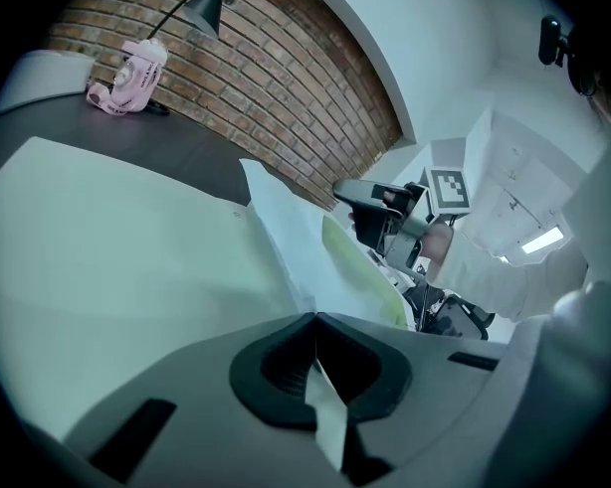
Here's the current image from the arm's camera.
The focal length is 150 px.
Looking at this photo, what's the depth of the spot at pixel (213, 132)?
Around 43.3 centimetres
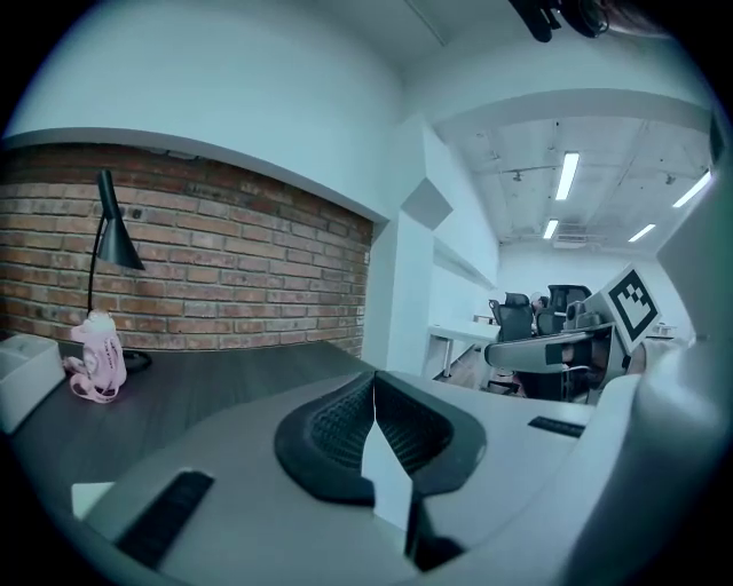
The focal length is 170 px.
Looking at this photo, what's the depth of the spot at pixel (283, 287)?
Around 67.5 centimetres
